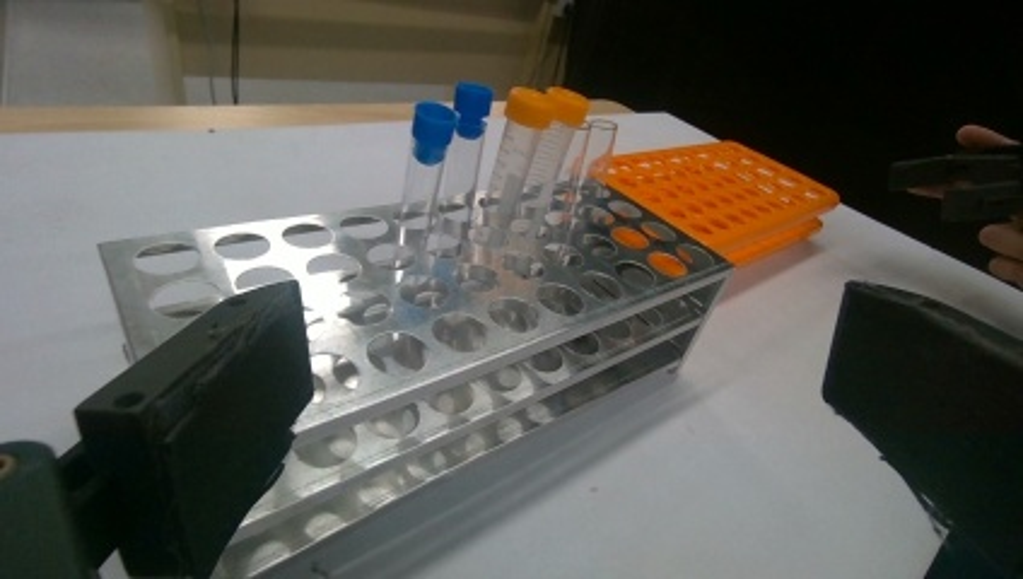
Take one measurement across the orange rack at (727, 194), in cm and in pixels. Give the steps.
True span ~ 15.7 cm
Edge pixels: (643, 152), (802, 238)
Apparent span = sqrt((802 - 643)**2 + (238 - 152)**2) = 181 px
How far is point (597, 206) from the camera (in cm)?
28.0
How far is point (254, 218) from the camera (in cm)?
33.0
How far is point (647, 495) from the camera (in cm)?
22.9
